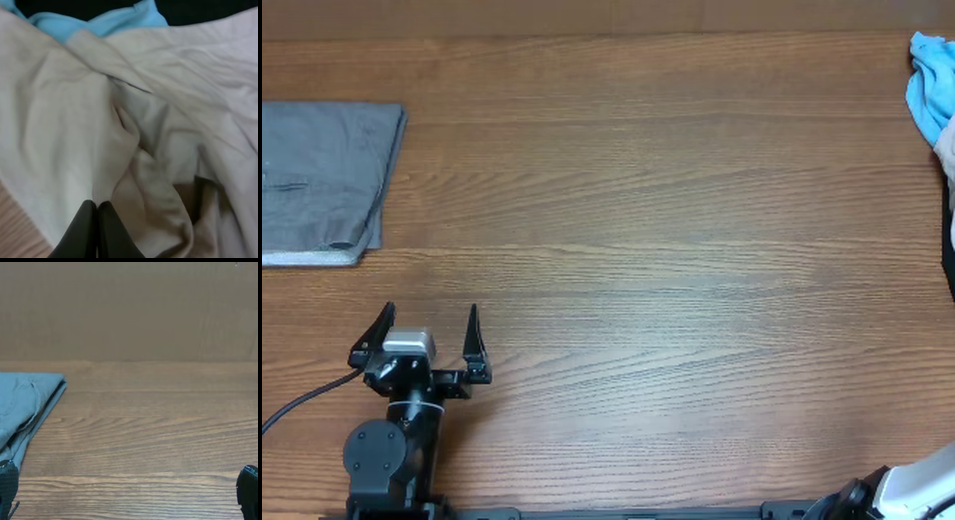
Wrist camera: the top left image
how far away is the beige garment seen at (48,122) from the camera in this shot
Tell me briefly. The beige garment seen at (48,122) has a depth from the camera of 17.7 centimeters.
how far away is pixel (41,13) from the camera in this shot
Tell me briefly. Pixel (41,13) has a depth from the camera of 23.0 centimeters.
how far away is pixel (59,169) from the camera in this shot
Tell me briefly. Pixel (59,169) has a depth from the camera of 17.0 centimeters.
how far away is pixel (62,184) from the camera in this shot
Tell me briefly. Pixel (62,184) has a depth from the camera of 16.9 centimeters.
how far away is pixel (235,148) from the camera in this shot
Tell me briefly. Pixel (235,148) has a depth from the camera of 21.0 centimeters.
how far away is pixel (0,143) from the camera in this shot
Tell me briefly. Pixel (0,143) has a depth from the camera of 17.9 centimeters.
